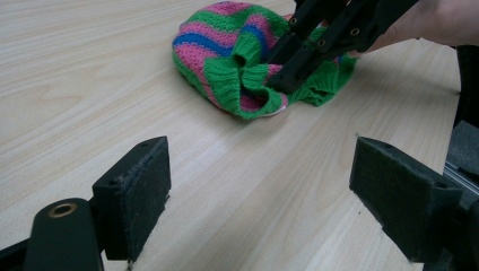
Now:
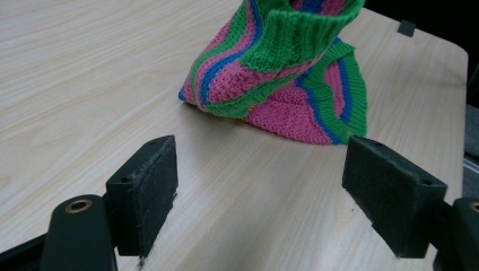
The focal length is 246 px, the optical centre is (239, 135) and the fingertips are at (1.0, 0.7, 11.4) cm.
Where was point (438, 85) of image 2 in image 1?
[434, 86]
